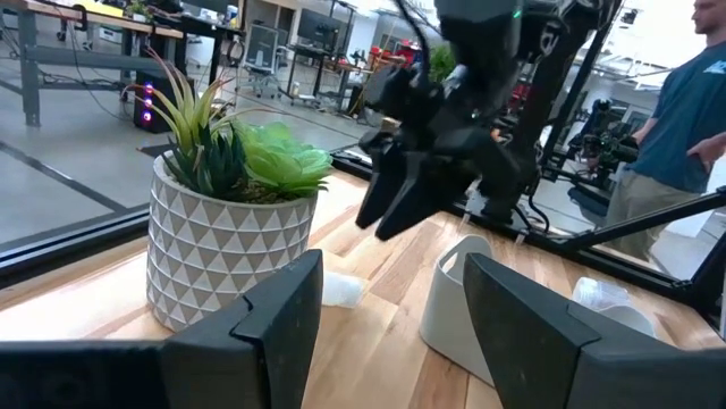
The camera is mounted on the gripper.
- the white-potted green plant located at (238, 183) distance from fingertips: 19 centimetres.
